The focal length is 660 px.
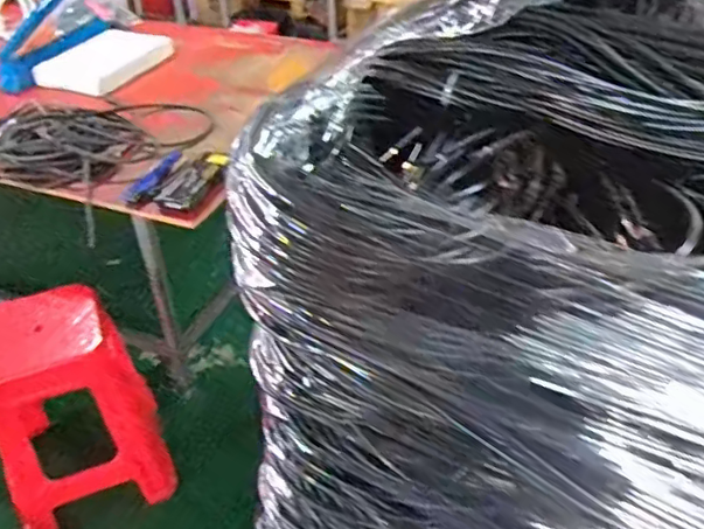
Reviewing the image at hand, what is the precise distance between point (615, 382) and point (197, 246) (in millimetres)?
1575

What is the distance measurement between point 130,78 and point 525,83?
1710mm

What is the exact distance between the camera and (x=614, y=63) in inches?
39.58

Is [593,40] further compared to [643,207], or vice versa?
[593,40]

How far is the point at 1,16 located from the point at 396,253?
7.725 ft

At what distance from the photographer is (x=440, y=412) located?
802 mm

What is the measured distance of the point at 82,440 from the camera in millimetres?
1671

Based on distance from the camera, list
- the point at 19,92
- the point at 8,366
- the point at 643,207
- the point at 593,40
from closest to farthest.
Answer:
the point at 643,207, the point at 593,40, the point at 8,366, the point at 19,92

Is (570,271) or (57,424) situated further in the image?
(57,424)

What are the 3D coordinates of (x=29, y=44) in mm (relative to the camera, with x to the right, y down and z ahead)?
(-1029, -701, 2112)

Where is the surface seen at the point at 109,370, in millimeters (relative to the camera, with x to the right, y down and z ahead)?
(-605, 265, 1639)

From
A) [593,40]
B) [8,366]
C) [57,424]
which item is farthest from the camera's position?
[57,424]

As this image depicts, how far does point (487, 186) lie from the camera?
2.331 feet

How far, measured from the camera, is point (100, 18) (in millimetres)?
2496

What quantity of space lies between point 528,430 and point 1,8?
7.983 feet

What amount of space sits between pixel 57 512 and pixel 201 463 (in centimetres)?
57.1

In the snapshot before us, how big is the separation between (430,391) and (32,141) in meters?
1.424

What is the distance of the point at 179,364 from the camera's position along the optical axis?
7.039 ft

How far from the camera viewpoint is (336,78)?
0.784 meters

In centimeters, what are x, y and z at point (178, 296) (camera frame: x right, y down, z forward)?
(-55.0, 10.0, 208.6)

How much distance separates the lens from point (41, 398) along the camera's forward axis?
5.213 feet

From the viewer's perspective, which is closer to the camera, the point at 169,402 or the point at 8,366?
the point at 8,366

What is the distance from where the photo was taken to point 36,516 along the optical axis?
169.0cm
